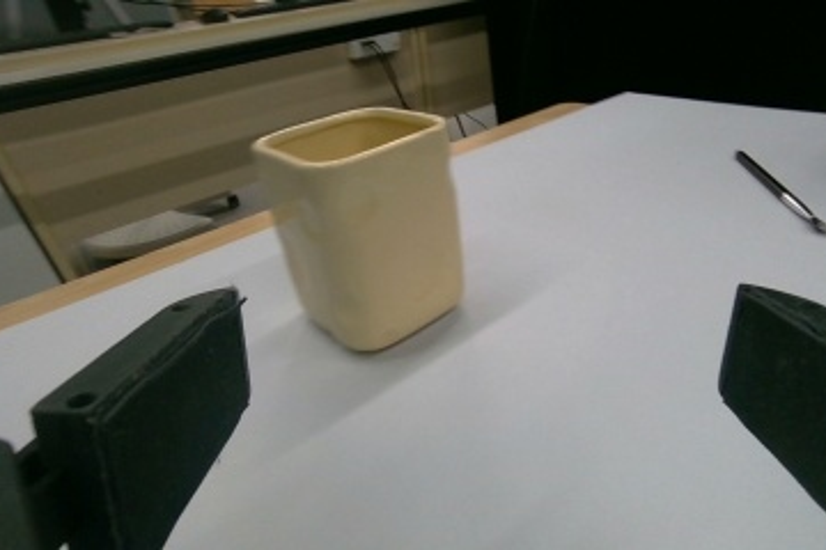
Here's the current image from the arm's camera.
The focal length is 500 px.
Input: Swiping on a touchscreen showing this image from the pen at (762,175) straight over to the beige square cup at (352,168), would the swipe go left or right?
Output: Left.
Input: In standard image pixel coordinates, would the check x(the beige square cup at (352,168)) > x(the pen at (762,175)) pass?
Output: No.
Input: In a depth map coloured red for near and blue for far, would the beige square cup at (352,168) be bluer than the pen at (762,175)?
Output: No.
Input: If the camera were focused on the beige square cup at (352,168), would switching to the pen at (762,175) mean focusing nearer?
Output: No.
